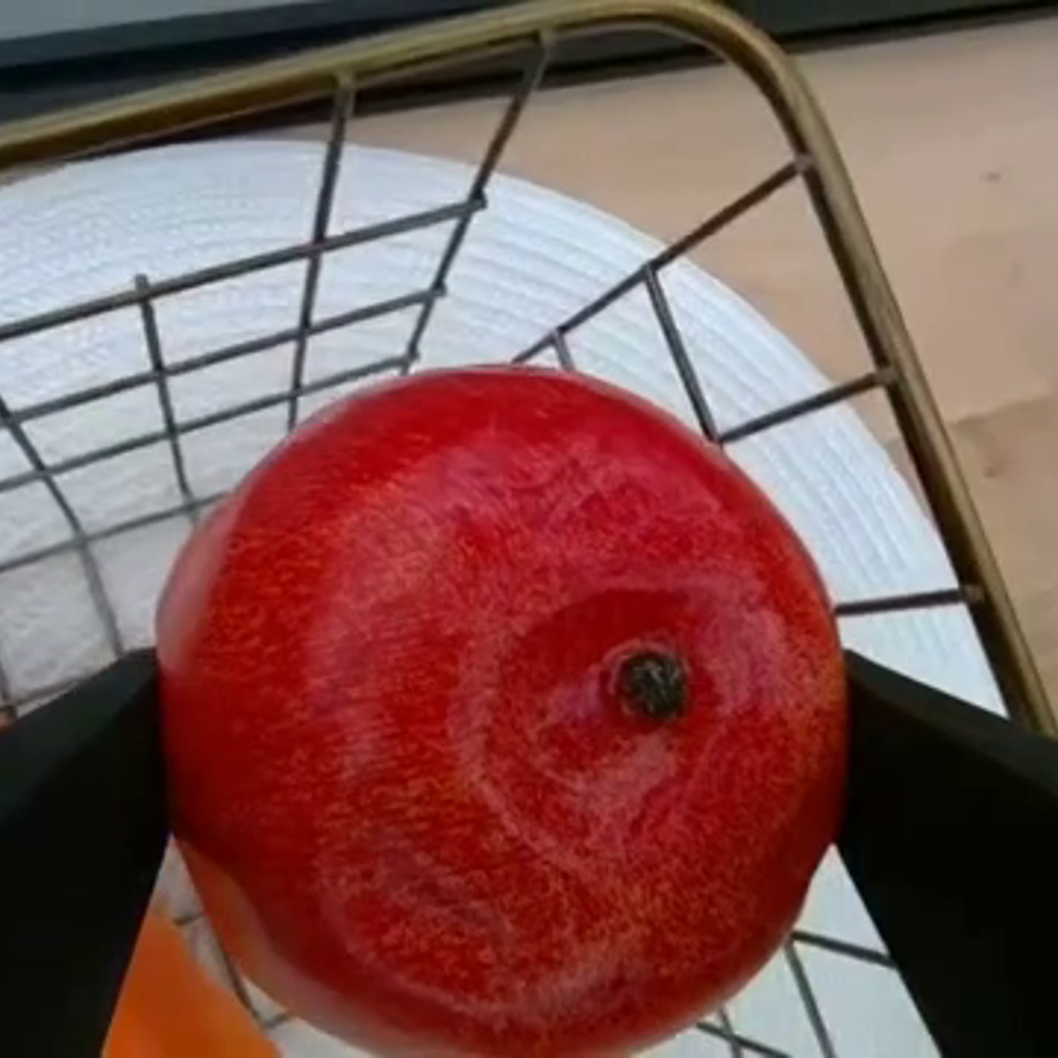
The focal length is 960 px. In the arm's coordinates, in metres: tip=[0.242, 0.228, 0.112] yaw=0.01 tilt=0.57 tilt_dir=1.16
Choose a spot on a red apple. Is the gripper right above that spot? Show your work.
Red apple: pixel (501, 706)
Going straight down, the gripper lands at: (489, 703)
Offset right in the picture ≈ -0.009 m
Offset up in the picture ≈ 0.000 m
Picture right, in the arm's axes = (cos(yaw), sin(yaw)) = (cos(0.01), sin(0.01)) = (1.000, 0.010)
Picture up, in the arm's axes = (-sin(yaw), cos(yaw)) = (-0.010, 1.000)
Move = offset right · picture right + offset up · picture up = -0.009 · (1.000, 0.010) + 0.000 · (-0.010, 1.000) = (-0.009, 0.000) m
Target = tip + move = (0.242, 0.228) + (-0.009, 0.000) = (0.233, 0.228) m
Length of the move = √((-0.009)² + 0.000²) = 0.009 m
Lined up (within 0.02 m)? 0.009 < 0.02, so yes
